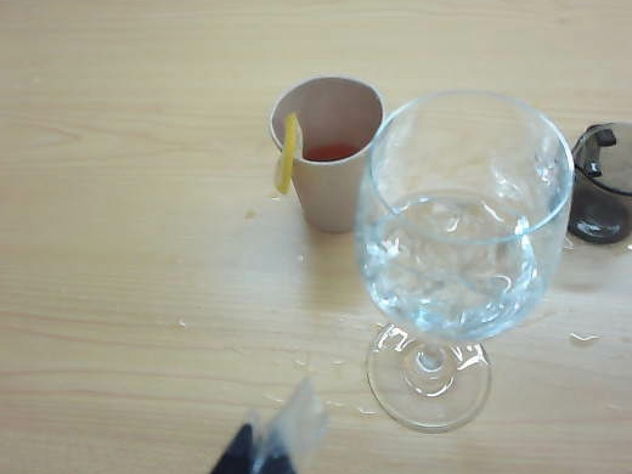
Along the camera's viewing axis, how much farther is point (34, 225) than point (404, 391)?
That's about 101 mm.
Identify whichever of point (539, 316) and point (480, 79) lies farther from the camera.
Point (480, 79) is farther.
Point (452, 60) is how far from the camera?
Point (452, 60) sits about 492 mm away.
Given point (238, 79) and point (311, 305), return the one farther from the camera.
Point (238, 79) is farther.
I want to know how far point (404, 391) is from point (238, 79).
Best guess: 320 mm.
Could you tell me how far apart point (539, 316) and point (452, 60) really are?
It comes to 250 mm.
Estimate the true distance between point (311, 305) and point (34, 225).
Just about 236 mm.
